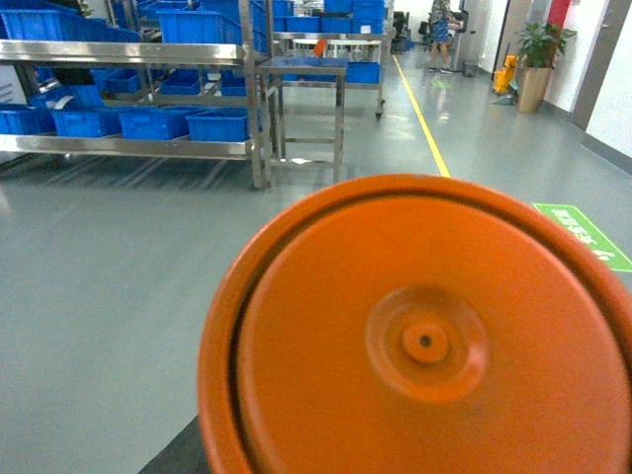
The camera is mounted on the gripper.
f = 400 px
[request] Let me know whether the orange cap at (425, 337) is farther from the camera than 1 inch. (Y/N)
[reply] Y
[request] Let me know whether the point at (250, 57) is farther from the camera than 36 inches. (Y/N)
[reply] Y
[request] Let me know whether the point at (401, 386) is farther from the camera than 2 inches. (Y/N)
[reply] Y
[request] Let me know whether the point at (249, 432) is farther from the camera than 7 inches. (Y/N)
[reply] N
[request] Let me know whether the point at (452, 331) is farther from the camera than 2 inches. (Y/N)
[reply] Y
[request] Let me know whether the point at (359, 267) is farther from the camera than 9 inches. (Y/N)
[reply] N
